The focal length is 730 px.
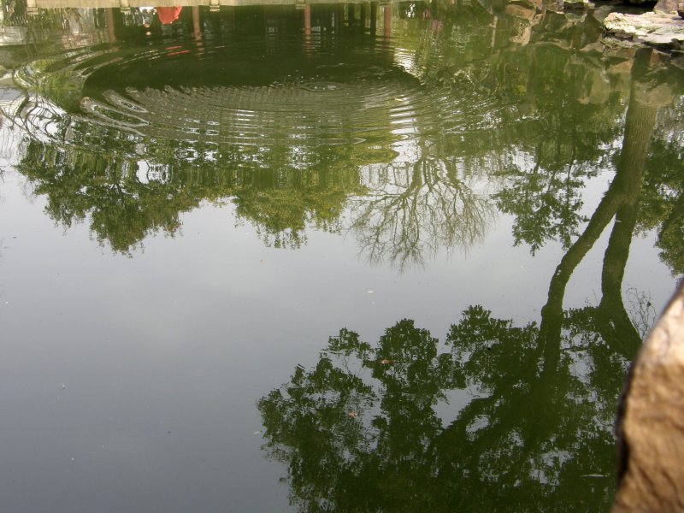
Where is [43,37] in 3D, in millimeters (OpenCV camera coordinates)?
(-5917, -4343, 14398)

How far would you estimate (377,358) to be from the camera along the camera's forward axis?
16.8 ft

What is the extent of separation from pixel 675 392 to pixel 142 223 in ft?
20.4

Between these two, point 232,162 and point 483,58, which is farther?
point 483,58

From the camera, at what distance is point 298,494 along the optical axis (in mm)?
4035

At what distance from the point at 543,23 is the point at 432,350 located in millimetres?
12815

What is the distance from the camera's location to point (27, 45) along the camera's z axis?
44.7 feet

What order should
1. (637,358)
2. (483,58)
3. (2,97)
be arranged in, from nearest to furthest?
(637,358), (2,97), (483,58)

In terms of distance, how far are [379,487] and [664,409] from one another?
3051mm

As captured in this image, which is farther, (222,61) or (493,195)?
(222,61)

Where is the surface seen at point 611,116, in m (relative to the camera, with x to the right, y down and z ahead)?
(3.60, -1.87, 9.71)

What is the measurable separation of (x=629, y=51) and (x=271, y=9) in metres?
8.45

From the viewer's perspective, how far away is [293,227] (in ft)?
22.5

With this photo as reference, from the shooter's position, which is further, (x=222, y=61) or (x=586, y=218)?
(x=222, y=61)

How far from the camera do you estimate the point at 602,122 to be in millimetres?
9508

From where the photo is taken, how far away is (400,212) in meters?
7.20

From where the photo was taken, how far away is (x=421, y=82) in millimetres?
10898

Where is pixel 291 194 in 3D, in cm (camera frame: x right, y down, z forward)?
(-51, -63, 743)

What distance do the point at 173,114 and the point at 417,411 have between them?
6180mm

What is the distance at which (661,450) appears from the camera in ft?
4.20

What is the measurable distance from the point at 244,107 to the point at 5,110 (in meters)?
3.32

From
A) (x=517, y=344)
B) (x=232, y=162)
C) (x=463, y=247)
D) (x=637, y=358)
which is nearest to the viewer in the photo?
(x=637, y=358)

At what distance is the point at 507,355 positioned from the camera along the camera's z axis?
5242 millimetres
